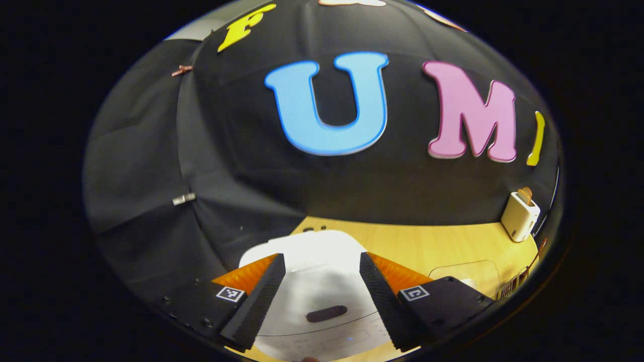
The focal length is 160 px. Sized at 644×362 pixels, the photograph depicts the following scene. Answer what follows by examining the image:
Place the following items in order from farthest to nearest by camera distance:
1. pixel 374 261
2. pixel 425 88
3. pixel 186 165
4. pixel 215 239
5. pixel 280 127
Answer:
pixel 215 239 → pixel 186 165 → pixel 280 127 → pixel 425 88 → pixel 374 261

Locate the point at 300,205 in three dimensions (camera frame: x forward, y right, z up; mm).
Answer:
(641, -90, -90)

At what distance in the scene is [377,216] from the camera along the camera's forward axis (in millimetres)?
557

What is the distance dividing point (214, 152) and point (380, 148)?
642 mm

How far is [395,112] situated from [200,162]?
0.732 m

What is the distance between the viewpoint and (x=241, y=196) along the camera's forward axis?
2.137 ft

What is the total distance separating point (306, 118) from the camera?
39.8 centimetres

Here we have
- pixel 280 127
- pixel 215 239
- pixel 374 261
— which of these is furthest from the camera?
pixel 215 239

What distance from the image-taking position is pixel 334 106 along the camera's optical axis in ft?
1.172

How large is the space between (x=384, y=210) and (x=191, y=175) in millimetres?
786

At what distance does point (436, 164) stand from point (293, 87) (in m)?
0.454

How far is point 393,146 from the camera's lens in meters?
0.376

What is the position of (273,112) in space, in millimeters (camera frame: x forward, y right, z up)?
(414, -143, 247)

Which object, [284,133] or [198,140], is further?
[198,140]

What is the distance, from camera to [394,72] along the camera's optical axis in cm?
25.4

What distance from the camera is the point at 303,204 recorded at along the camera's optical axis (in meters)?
0.630

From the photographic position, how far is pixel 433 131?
1.017 feet

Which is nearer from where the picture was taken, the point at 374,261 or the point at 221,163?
the point at 374,261

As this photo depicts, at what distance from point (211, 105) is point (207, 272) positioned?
0.834 m

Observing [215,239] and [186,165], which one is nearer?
[186,165]

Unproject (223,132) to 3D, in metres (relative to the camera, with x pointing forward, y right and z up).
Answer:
(0.523, -0.395, 0.241)

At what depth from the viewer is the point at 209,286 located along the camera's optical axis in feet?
0.199

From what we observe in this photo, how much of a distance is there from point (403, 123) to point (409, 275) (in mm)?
370
